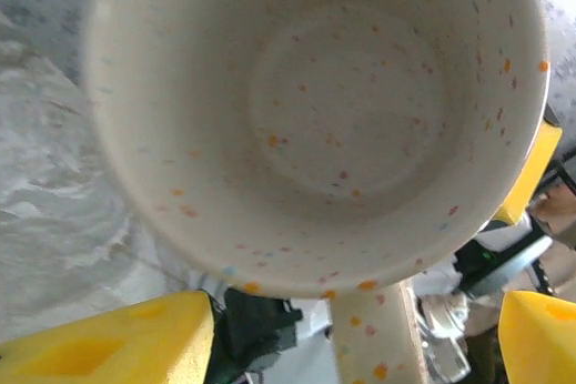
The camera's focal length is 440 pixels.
- In a straight line, how far is the white speckled mug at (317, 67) from the fingertips? No need to be exact.
- 7 cm
